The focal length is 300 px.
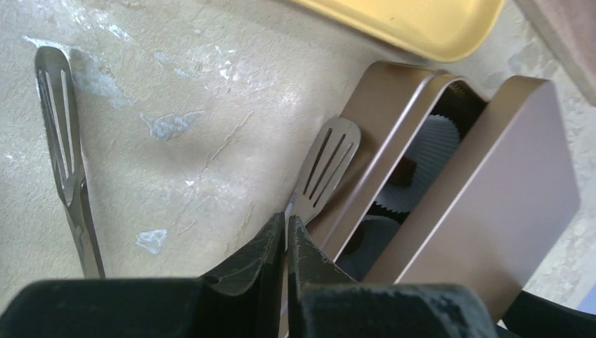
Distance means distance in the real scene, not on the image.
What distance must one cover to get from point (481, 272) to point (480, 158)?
0.325 ft

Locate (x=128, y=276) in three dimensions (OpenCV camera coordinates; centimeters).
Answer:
(-10.8, 6.6, 18.7)

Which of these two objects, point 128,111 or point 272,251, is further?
point 128,111

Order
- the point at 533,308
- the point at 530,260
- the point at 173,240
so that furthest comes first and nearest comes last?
1. the point at 533,308
2. the point at 530,260
3. the point at 173,240

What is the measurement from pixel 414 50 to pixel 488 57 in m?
0.110

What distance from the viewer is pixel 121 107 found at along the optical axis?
146 millimetres

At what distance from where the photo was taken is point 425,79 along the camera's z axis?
5.88 inches

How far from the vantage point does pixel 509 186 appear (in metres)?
0.174

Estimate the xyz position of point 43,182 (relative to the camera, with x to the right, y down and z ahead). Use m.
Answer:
(-0.125, 0.006, 0.144)

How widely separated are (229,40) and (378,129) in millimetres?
90

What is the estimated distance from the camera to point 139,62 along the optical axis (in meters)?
0.142

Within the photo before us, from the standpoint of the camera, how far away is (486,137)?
152mm

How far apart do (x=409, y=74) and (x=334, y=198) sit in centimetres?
7.7

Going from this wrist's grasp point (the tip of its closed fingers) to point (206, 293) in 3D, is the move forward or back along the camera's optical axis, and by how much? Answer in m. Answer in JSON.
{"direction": "back", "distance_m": 0.112}

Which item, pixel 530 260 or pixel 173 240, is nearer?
pixel 173 240

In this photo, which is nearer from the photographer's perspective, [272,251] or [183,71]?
[272,251]

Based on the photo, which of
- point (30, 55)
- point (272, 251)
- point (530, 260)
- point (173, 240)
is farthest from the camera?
point (530, 260)

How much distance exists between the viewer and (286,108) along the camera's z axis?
0.181 m

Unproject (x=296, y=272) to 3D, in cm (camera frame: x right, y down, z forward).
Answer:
(-0.1, 2.6, 7.8)

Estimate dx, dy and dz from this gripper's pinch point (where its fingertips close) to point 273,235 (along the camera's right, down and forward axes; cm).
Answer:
(-0.3, -0.1, -3.8)

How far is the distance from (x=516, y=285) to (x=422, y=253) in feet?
0.545

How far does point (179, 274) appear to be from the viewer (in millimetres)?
195

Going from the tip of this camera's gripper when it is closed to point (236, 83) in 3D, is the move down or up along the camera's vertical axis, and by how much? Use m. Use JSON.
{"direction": "up", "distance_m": 0.071}

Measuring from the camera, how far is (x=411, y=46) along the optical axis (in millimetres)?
162

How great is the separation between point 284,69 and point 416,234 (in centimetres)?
11.5

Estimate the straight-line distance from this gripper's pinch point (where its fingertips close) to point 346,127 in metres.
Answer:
0.066

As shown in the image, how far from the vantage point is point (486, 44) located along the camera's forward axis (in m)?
0.226
